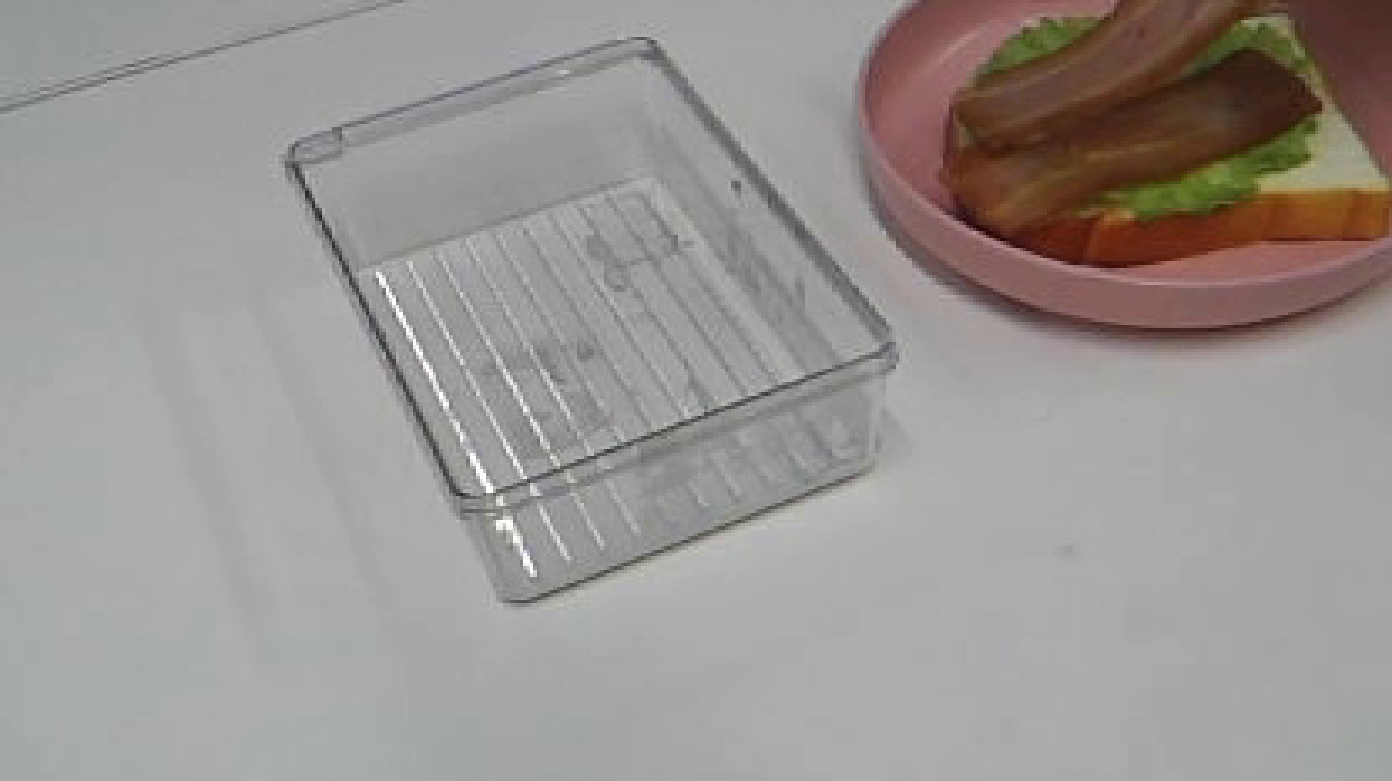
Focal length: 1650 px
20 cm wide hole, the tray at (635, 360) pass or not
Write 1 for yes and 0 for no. 1
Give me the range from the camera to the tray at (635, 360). Around 54.2 cm
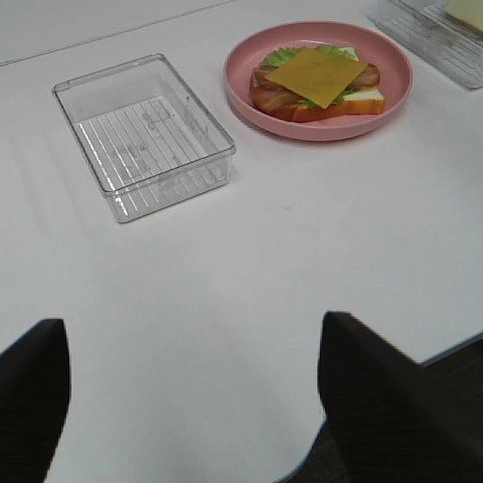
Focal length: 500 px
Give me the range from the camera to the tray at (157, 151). Around 54.1 cm
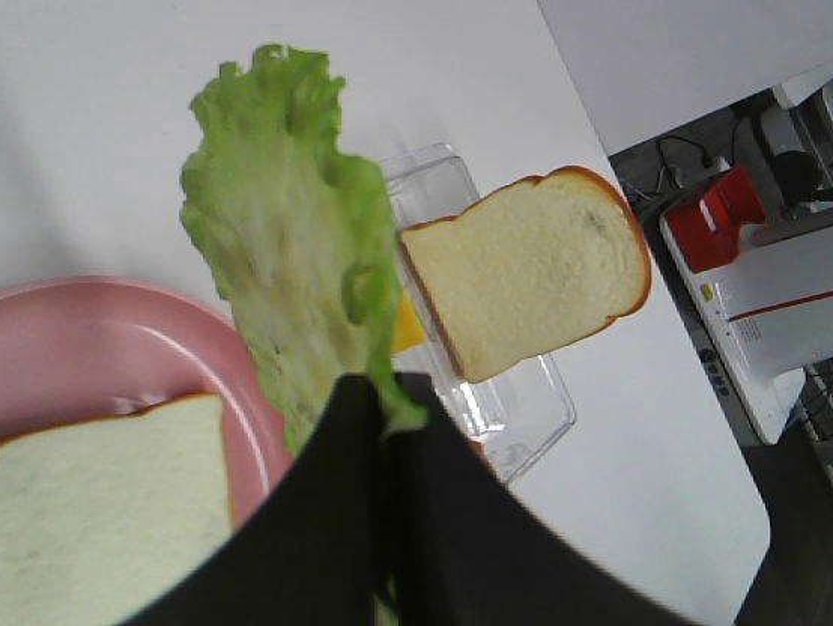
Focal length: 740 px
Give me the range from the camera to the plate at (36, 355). Around 31.3 cm
